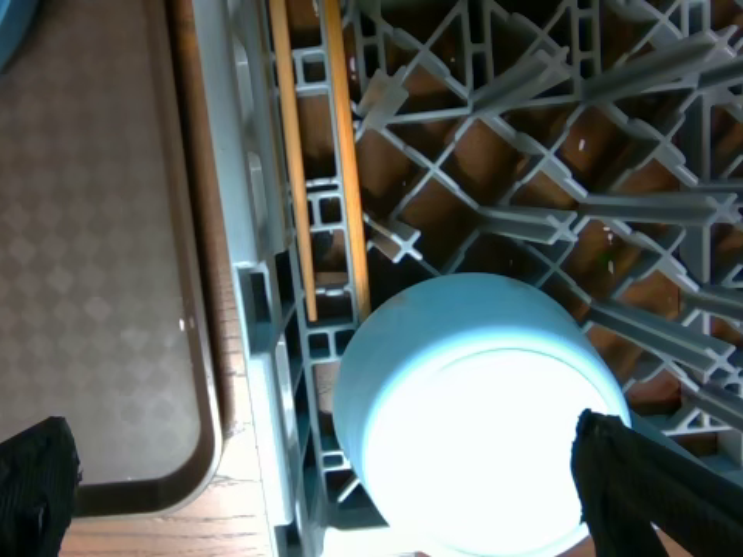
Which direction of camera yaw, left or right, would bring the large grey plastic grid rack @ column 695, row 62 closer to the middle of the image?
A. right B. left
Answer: A
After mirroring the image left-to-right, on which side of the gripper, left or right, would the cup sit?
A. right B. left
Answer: B
